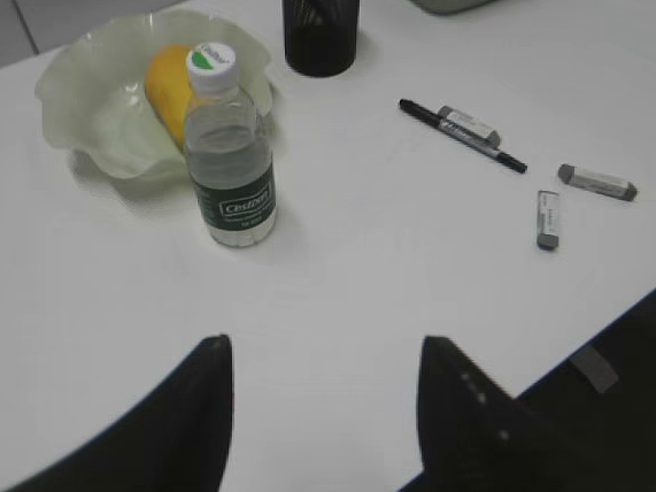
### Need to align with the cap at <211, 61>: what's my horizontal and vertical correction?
left by 2.6 in, then up by 1.8 in

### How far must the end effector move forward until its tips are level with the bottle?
roughly 11.1 in

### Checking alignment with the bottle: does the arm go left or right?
left

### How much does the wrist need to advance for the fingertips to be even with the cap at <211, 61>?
roughly 10.4 in

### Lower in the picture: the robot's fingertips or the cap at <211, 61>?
the robot's fingertips

